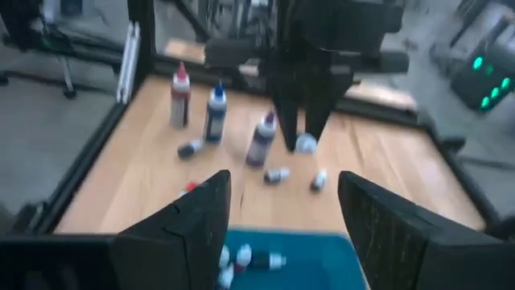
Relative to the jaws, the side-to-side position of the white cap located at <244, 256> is 2.7 centimetres to the left.
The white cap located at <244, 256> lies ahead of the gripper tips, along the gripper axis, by 15.0 centimetres.
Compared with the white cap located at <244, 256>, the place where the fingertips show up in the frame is higher.
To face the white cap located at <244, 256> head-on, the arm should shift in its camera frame down.
